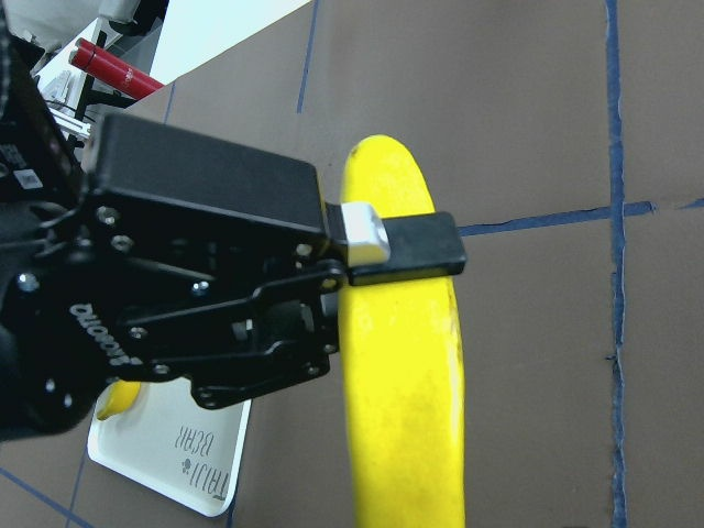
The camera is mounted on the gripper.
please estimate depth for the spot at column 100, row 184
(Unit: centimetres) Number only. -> 12.5
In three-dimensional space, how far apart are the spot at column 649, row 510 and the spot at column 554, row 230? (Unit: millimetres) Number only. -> 208
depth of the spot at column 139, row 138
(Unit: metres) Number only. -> 0.137
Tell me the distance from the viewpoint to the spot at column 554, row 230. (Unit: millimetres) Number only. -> 416
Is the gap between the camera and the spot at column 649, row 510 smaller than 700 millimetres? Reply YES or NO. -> YES
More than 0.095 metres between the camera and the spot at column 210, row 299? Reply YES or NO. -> YES
